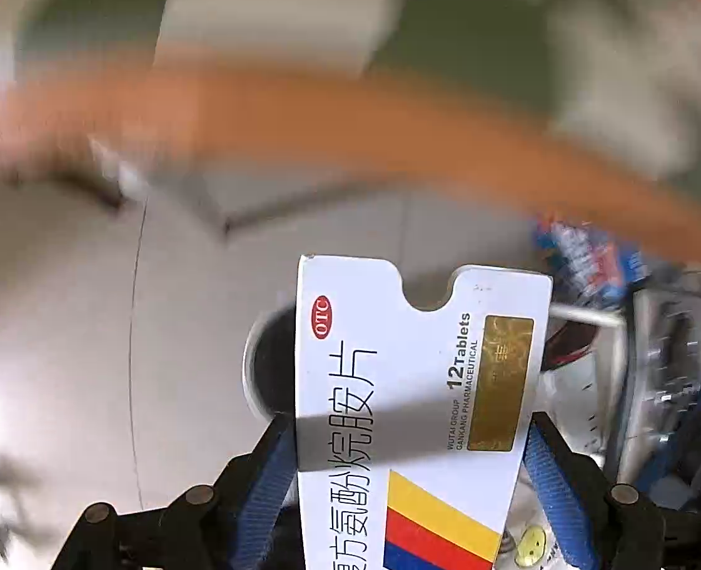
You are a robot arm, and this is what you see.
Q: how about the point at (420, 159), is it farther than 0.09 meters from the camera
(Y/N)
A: Y
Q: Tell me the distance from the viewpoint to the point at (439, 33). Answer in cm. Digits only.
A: 12.3
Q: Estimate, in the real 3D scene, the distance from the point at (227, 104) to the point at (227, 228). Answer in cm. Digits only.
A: 69.2
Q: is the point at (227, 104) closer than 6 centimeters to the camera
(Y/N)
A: N
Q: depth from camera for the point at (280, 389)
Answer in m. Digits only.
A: 0.606
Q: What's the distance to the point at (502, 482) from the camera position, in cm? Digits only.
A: 9.3
